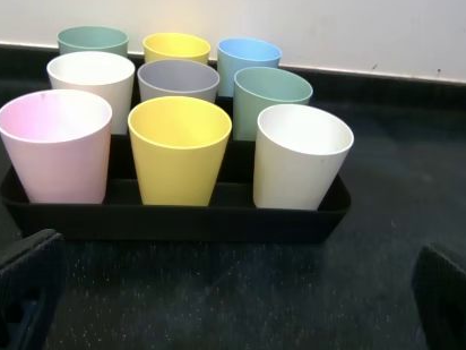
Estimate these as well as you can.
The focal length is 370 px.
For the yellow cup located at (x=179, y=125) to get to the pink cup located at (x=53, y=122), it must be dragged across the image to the left.
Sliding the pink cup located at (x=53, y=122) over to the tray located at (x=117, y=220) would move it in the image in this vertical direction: down.
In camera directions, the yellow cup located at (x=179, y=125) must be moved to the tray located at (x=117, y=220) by 4.1 cm to the left, 7.3 cm down and 4.2 cm back.
